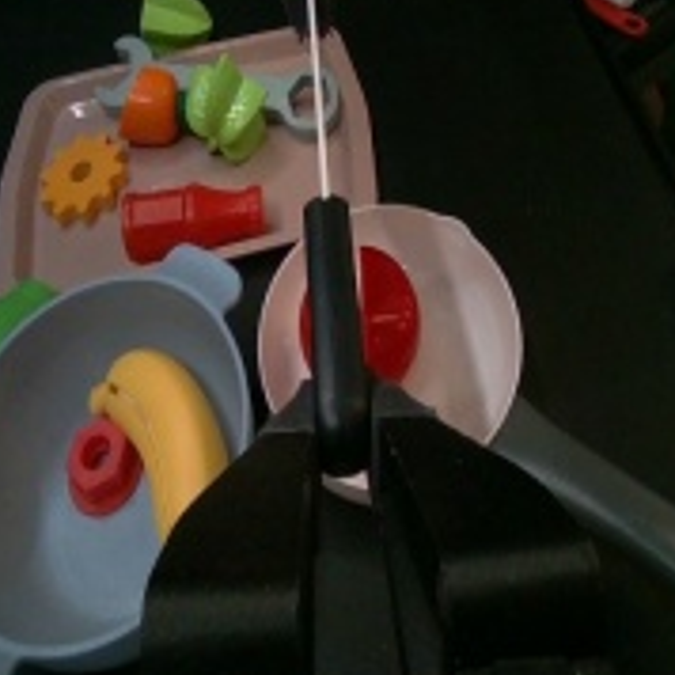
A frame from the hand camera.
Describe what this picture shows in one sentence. A black gripper holds a thin tool with a black handle above a pale pan and a blue-grey pot, with a pinkish tray of colourful toy items behind them on a dark surface.
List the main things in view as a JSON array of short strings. ["black gripper", "thin tool with black handle", "pale pan with grey handle", "red rounded object", "blue-grey pot", "yellow banana", "red nut-shaped toy", "pinkish tray", "orange gear", "grey toy wrench", "red bottle-shaped toy", "light green ridged toy", "orange toy piece"]
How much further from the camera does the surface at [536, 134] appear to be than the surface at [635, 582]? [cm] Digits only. 11.1
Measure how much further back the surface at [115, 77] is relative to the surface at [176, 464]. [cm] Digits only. 15.5
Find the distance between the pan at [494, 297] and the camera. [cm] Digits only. 26.6
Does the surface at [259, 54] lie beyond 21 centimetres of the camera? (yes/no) Yes.
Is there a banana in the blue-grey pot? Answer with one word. Yes
